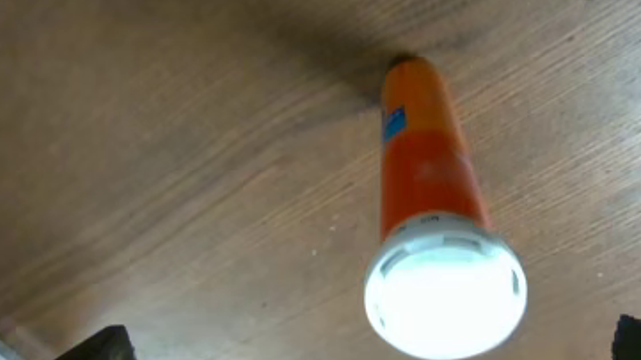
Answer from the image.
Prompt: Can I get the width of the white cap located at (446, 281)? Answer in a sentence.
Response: The white cap located at (446, 281) is roughly 1.3 inches across.

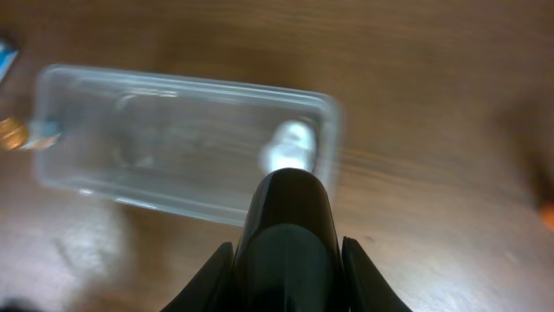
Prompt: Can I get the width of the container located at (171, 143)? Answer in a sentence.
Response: The container located at (171, 143) is roughly 7.4 inches across.

